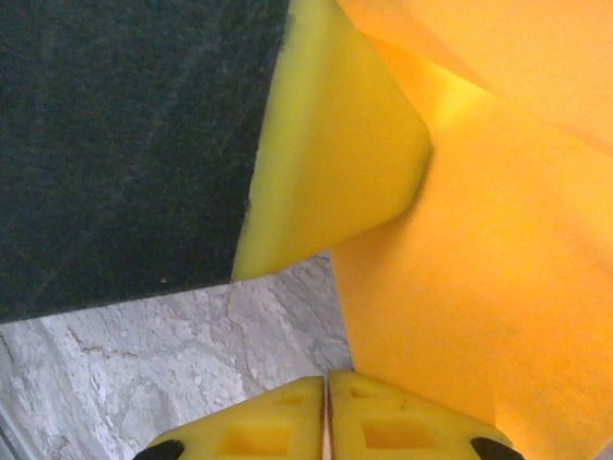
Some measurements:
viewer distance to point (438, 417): 7 centimetres
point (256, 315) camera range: 11 centimetres
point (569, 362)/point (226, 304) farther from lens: Point (226, 304)
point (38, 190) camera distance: 5 centimetres
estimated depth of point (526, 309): 7 centimetres
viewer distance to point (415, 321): 8 centimetres
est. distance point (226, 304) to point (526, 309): 7 centimetres
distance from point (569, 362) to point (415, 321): 3 centimetres
